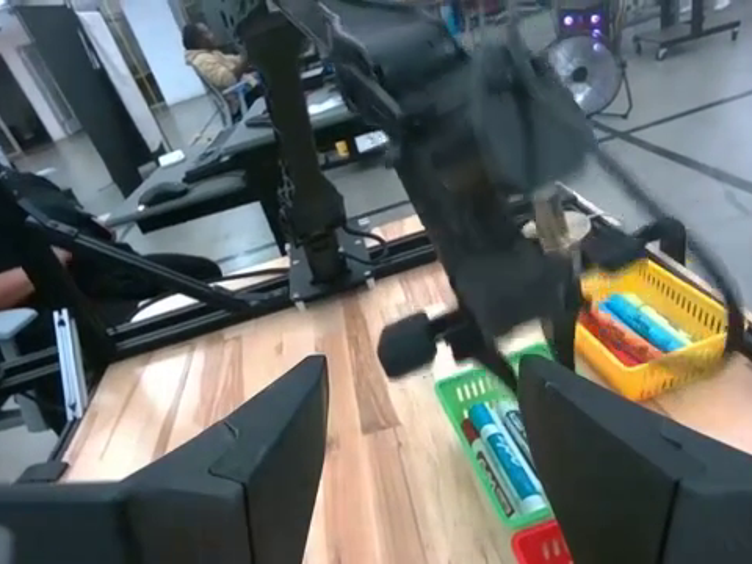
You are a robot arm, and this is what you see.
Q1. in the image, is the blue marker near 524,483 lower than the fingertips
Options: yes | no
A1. yes

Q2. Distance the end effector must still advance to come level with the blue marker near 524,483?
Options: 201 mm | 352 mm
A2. 201 mm

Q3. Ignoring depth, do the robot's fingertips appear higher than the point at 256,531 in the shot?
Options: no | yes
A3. yes

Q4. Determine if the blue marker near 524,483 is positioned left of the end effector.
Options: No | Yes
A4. No

